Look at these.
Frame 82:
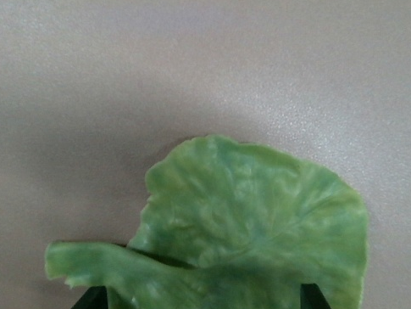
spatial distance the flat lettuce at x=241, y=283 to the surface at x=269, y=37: 11.2 cm.
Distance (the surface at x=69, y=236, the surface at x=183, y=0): 12.0 cm.
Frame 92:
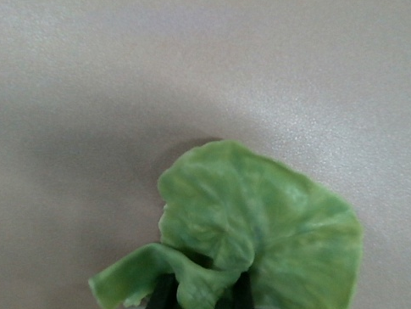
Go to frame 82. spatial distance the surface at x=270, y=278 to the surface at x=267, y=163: 5.3 cm.
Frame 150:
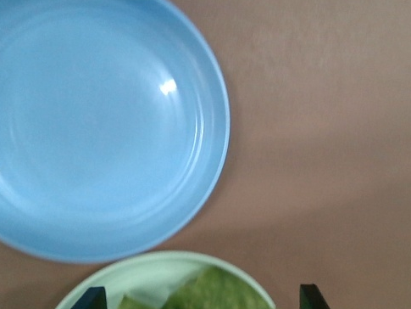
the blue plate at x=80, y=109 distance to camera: 25.2 cm.
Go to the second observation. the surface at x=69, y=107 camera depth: 15.4 cm.
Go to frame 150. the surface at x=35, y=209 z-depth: 24.6 cm.
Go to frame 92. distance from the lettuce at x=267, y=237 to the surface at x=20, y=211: 11.4 cm.
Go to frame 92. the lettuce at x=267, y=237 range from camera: 13.4 cm.
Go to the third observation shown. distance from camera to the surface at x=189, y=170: 25.2 cm.
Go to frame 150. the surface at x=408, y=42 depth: 28.6 cm.
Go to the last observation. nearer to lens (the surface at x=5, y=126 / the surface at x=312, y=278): The surface at x=5, y=126.
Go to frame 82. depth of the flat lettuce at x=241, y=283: 14.8 cm.
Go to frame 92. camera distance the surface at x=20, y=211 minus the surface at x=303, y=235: 2.4 cm.
